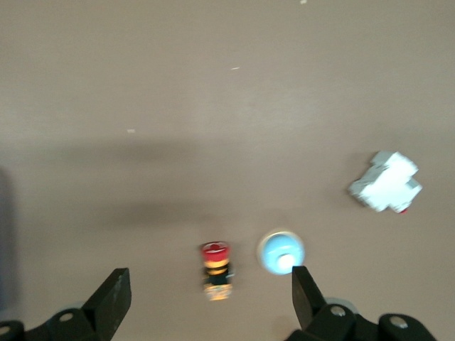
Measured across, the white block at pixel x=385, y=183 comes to 0.07m.
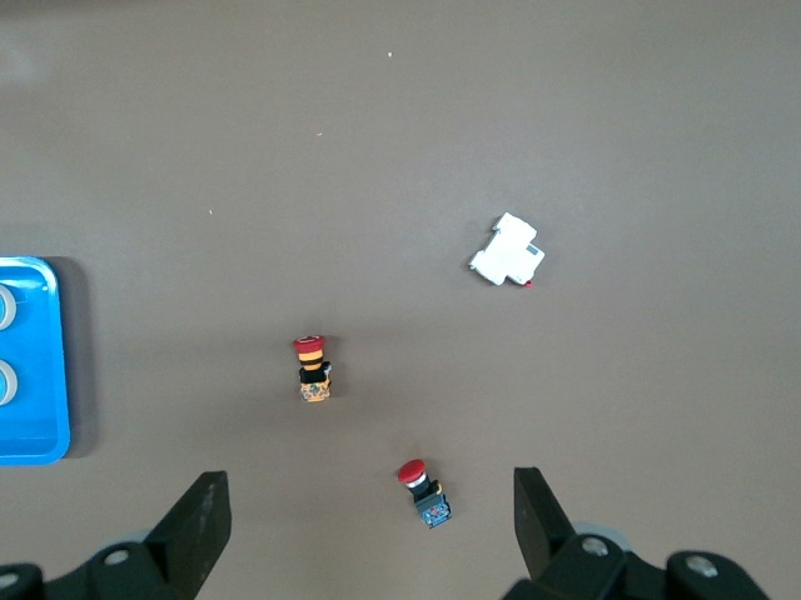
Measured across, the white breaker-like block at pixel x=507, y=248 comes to 0.06m.
